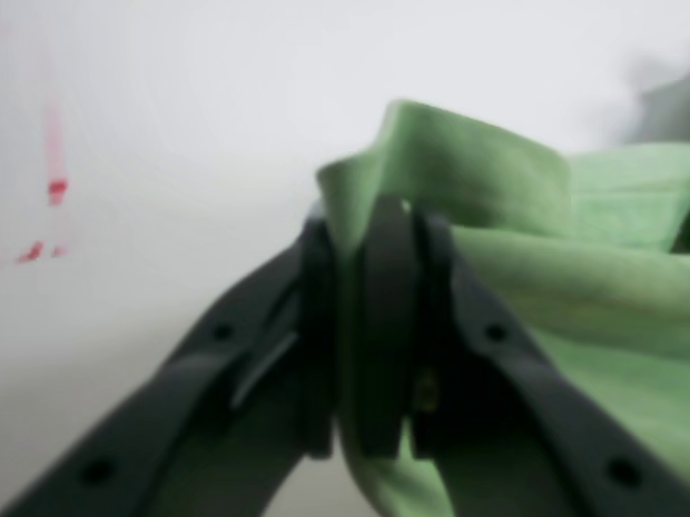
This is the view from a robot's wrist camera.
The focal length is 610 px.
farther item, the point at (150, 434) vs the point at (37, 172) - The point at (37, 172).
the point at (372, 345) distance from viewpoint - 9.5cm.
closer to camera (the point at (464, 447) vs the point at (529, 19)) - The point at (464, 447).
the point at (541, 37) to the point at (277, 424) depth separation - 26.0cm.
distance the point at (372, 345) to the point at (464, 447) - 2.1cm.
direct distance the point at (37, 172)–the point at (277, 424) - 30.3cm.
